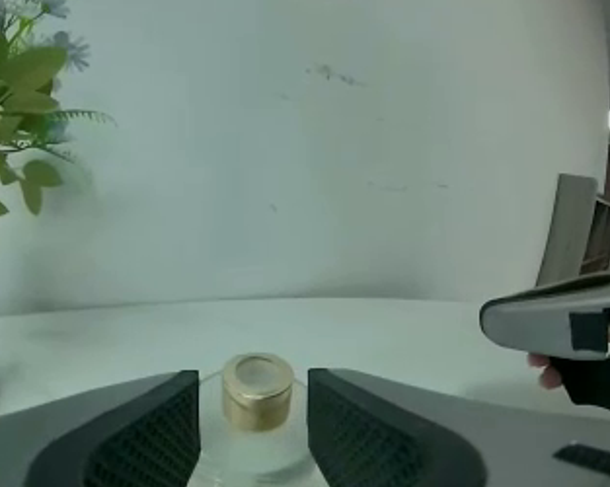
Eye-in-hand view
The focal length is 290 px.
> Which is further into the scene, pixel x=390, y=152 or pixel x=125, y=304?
pixel x=390, y=152
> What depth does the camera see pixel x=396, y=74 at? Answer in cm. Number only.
41.1
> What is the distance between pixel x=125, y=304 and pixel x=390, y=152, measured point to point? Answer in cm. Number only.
42.6
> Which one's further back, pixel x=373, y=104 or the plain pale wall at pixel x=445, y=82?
plain pale wall at pixel x=445, y=82
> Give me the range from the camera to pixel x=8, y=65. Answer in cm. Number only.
10.0
